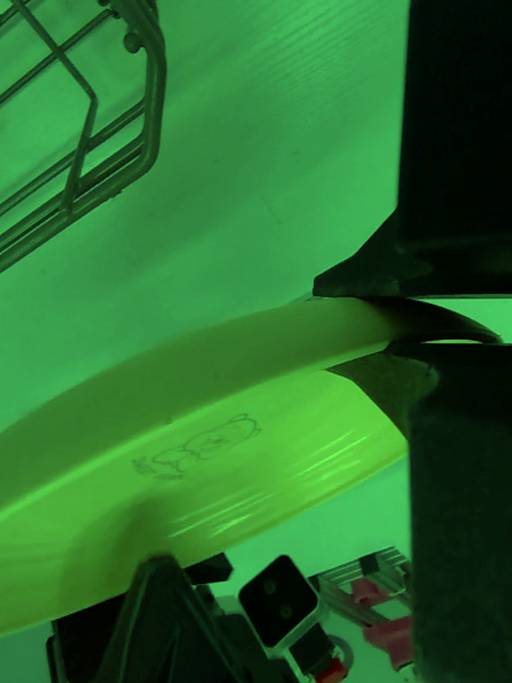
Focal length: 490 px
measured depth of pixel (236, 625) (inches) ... 10.3
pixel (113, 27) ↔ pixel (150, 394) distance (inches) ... 10.3
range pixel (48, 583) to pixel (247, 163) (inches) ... 10.5
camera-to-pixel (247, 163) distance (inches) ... 13.0
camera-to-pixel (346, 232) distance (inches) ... 15.0
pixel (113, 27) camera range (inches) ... 10.3
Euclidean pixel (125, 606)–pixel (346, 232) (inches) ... 11.7
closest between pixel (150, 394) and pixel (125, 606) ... pixel (150, 394)
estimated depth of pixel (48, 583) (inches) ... 7.5
